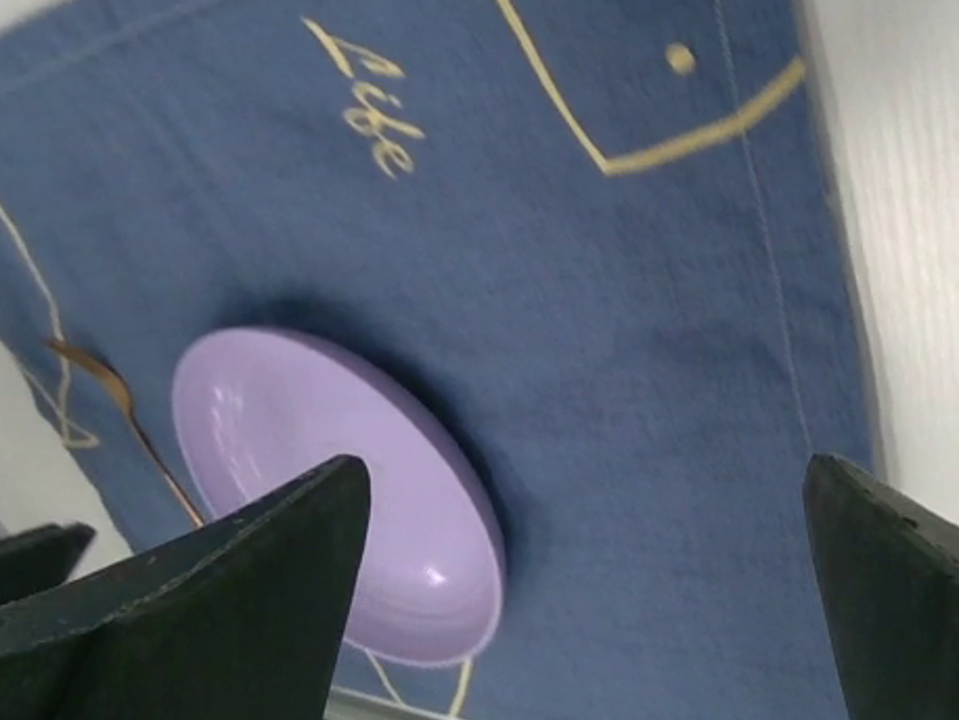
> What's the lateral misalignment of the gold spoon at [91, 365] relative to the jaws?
The TCP must translate sideways to align with the gold spoon at [91, 365], by 0.301 m left.
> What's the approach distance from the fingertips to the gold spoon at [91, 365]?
The approach-axis offset between the TCP and the gold spoon at [91, 365] is 0.225 m.
